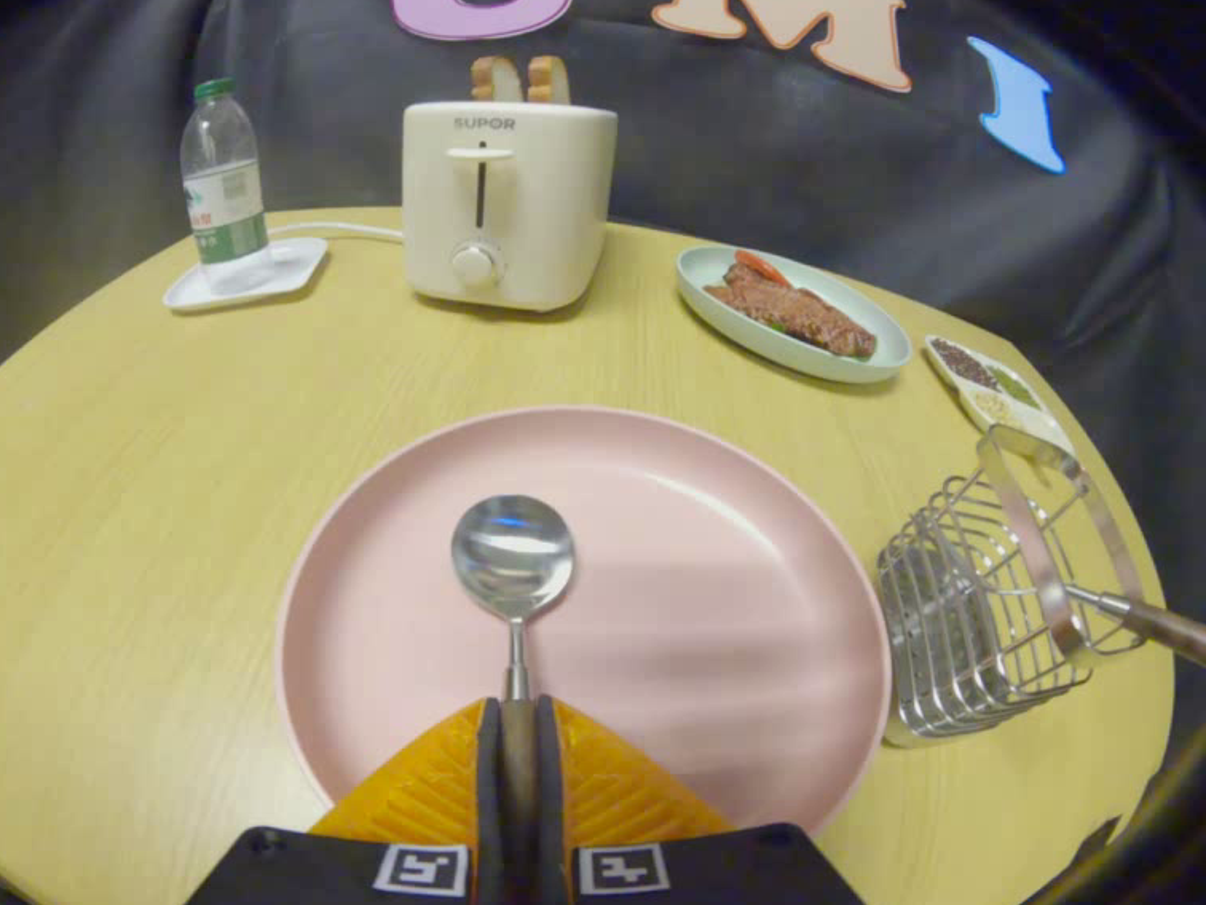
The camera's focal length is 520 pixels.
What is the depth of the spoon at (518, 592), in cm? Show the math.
Real size ~ 3.6 cm
Endpoints: (482, 607), (574, 571)
Size in the image = sqrt((574 - 482)**2 + (607 - 571)**2) = 99 px
Depth = focal length * real size / size in the image = 520 * 3.6 / 99 = 18.9 cm
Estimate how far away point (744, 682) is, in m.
0.165
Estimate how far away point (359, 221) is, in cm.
49.7
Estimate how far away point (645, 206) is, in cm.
57.9
